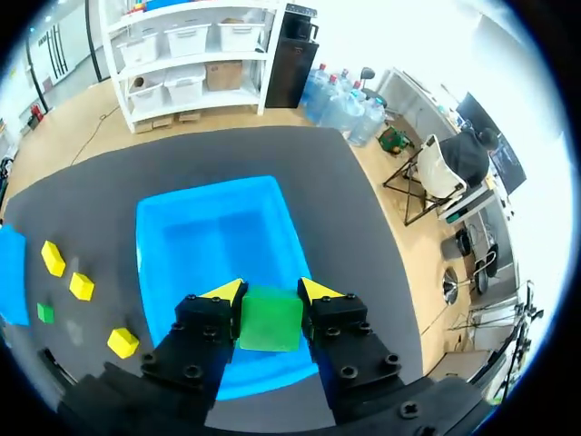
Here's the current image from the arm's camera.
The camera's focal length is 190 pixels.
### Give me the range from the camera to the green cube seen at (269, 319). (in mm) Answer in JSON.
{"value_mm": 91}

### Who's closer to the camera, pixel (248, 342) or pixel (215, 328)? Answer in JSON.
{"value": "pixel (215, 328)"}

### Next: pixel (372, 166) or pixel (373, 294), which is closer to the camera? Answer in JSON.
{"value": "pixel (373, 294)"}

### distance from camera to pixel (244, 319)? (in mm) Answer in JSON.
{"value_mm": 91}

